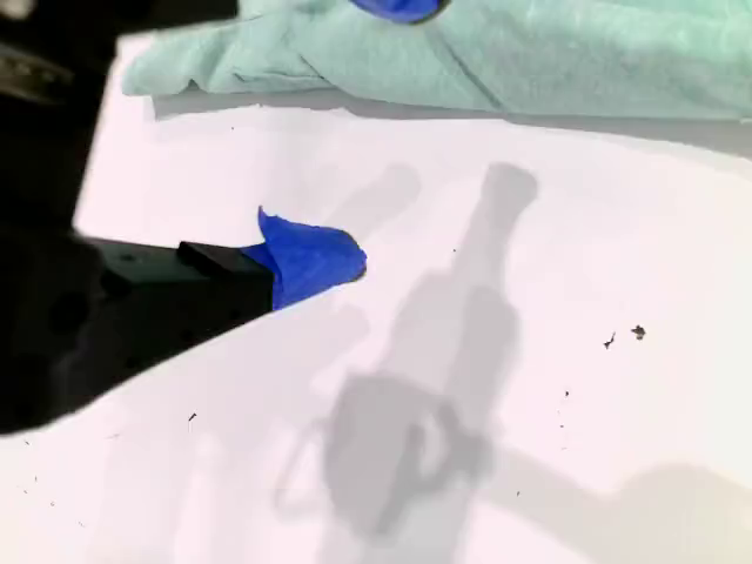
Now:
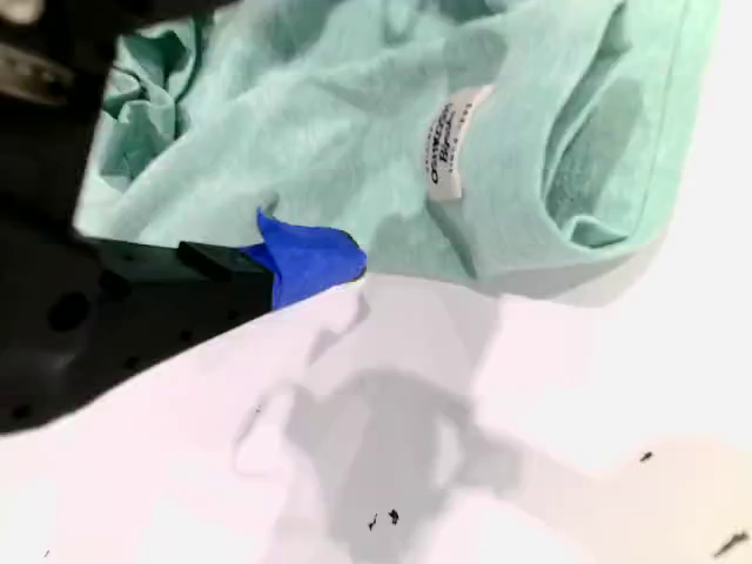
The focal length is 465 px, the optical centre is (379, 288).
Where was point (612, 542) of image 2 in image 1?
out of view
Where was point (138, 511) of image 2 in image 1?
[273, 422]
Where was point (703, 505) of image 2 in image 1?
out of view
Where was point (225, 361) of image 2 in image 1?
[388, 264]
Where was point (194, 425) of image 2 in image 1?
[349, 331]
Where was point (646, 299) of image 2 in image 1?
out of view
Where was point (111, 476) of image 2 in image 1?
[238, 389]
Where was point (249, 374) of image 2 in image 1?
[422, 274]
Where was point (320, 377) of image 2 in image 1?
[518, 270]
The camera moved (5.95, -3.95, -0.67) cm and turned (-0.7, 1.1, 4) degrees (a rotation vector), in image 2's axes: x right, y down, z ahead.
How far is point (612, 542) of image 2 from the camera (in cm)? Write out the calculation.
Same point in image 1: out of view, so can't triangulate
Depth by eye: about 9.8 cm
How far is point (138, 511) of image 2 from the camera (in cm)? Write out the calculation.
Same point in image 1: (273, 422)
Lens distortion: small
With the camera's turn undone = (273, 422) rotated by (0.7, -1.1, -4) degrees = (273, 424)
Parallax in x = 273 - 138 = 135 px
Pixels from centre = 273 - 379 = -106 px
Depth = (focal length * move right - pixels from centre * move ahead) / parallax = (465 * 5.95 - (-106) * (-0.67)) / 135 = (2766.75 - 71.02) / 135 = 2695.73 / 135 = 20.0 cm
